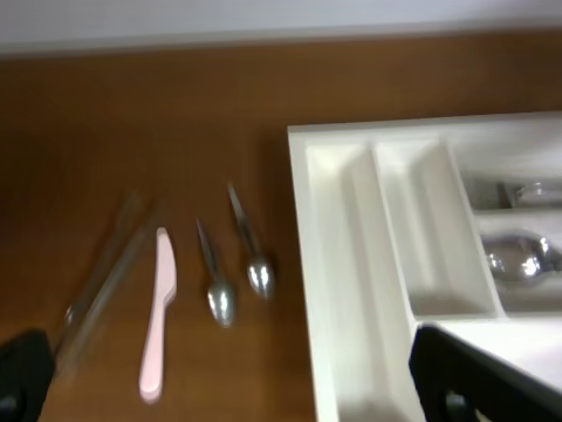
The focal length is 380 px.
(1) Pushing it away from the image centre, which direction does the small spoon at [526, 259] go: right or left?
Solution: right
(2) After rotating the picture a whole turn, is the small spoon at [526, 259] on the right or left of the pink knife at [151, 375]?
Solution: right
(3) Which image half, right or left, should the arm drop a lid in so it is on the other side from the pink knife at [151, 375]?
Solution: right
